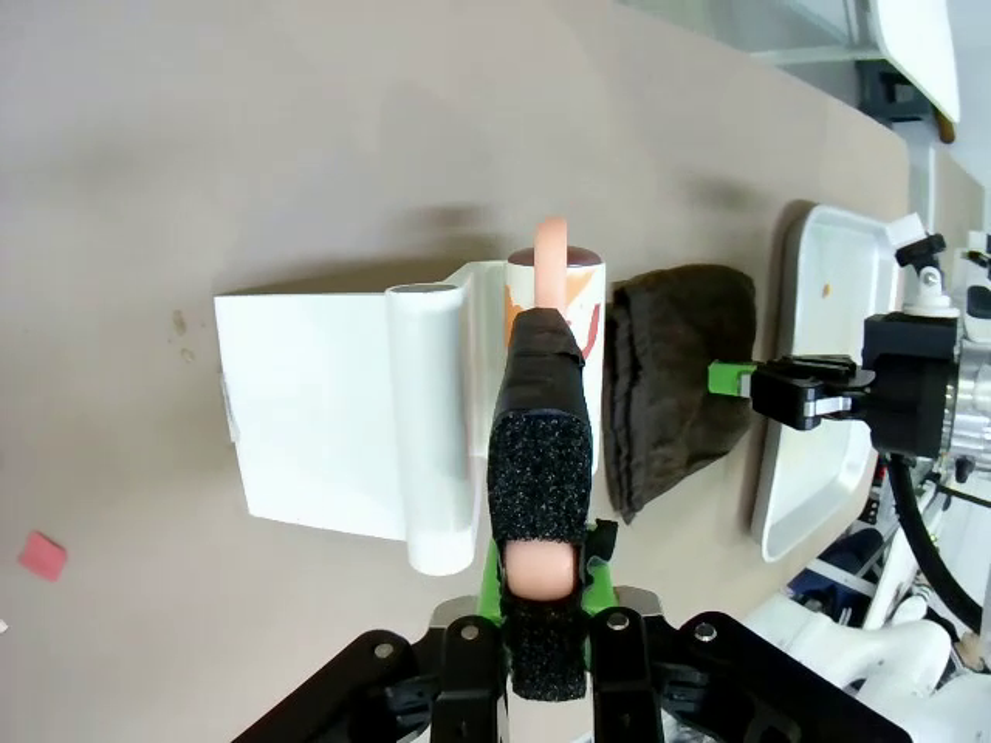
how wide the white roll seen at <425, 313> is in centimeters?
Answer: 2.3
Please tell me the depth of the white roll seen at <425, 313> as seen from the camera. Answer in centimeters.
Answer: 17.5
